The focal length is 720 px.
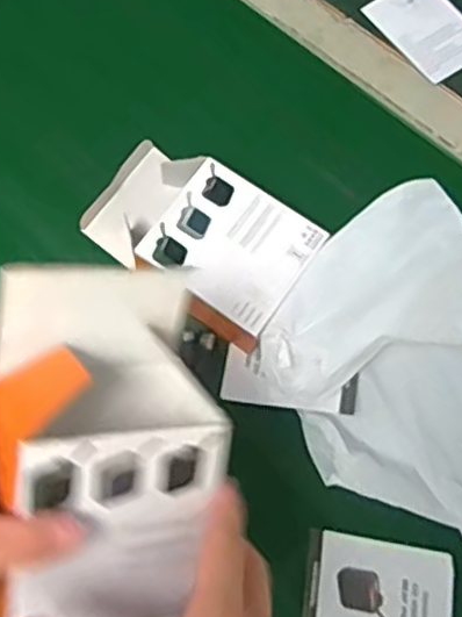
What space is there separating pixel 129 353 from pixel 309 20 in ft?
1.353

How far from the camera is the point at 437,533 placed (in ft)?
1.820

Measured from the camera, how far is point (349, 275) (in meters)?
0.542

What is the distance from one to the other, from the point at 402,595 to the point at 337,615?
48mm

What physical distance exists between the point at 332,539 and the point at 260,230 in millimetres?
226

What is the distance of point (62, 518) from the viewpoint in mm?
323

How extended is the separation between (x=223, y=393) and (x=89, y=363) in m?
0.208

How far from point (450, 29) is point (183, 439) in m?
0.488

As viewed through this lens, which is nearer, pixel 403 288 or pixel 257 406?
pixel 403 288

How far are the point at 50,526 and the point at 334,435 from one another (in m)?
0.275

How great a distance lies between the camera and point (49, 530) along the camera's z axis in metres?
0.321

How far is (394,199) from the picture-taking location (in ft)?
1.787

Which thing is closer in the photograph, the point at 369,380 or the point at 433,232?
the point at 433,232

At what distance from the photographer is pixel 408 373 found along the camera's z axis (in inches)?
22.28

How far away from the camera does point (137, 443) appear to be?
1.104 feet

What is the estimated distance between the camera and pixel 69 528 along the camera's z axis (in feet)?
1.073

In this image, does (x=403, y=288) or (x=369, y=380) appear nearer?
(x=403, y=288)

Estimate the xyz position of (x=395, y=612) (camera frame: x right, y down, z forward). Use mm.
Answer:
(110, 207, 545)

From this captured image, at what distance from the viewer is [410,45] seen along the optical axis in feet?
2.122

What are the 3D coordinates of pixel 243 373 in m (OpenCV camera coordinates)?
(0.008, 0.048, 0.573)

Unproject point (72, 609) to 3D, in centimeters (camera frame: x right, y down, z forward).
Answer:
(-7.5, 13.9, 35.0)
